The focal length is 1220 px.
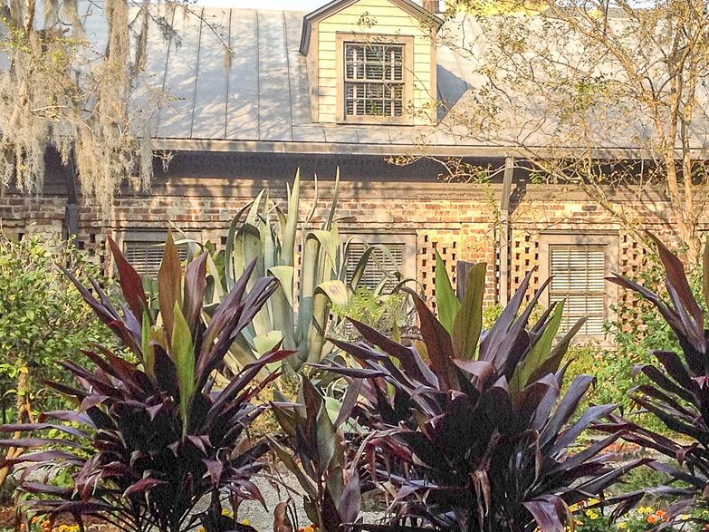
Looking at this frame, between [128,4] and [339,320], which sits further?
[128,4]

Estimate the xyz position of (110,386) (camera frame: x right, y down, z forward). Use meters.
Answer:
(-0.89, 0.44, 4.59)

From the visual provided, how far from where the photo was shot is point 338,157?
52.0 feet

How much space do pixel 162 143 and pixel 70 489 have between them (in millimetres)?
10852

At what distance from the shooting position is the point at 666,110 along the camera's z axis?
48.3 ft

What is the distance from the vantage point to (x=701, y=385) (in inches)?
196

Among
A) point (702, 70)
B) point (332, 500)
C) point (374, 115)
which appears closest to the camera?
point (332, 500)

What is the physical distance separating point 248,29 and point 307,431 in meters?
14.5

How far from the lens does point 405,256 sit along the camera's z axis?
16232mm

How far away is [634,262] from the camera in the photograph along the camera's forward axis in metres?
16.5

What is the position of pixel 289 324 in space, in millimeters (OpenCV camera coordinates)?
(-355, 327, 6817)

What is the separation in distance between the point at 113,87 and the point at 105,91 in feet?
0.32

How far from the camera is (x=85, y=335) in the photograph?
7.48 metres

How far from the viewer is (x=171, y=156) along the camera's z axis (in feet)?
51.5

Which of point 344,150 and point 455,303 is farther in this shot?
point 344,150

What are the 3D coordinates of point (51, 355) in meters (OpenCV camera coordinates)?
(-1.72, 0.52, 7.19)

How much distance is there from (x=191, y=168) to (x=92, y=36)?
3.08m

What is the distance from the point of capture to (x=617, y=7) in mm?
14354

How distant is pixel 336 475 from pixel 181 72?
1326 cm

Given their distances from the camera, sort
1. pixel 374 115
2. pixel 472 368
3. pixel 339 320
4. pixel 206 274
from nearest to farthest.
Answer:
pixel 472 368
pixel 206 274
pixel 339 320
pixel 374 115

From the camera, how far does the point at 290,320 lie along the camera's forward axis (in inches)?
268

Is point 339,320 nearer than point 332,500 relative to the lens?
No

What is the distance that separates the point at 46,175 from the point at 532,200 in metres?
6.17
